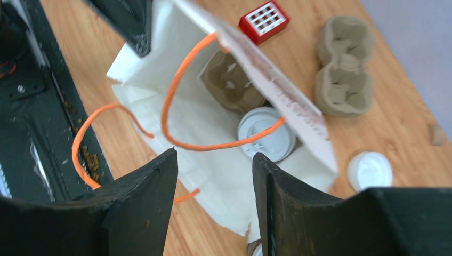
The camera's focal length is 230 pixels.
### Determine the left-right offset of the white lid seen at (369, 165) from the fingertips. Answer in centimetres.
30.3 cm to the right

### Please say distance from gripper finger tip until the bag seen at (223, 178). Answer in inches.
~5.8 in

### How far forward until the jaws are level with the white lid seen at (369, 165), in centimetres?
~15.5 cm

